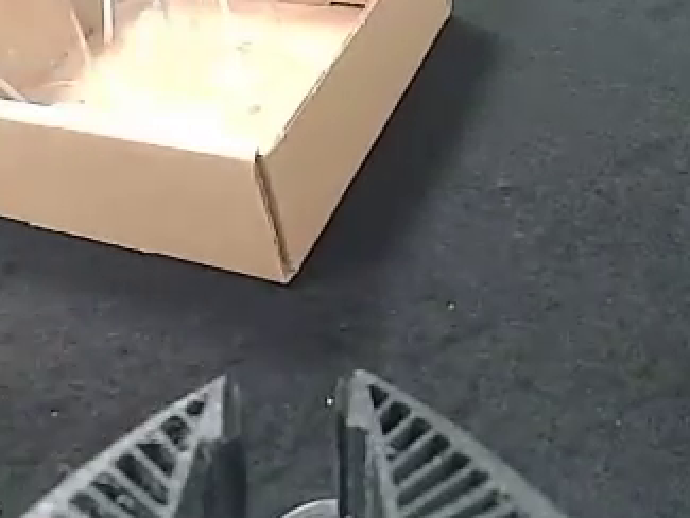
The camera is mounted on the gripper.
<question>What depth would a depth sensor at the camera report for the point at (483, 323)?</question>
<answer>10 inches</answer>
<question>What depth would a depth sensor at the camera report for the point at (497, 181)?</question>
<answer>11 inches</answer>
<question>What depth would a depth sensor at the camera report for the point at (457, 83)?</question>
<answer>13 inches</answer>
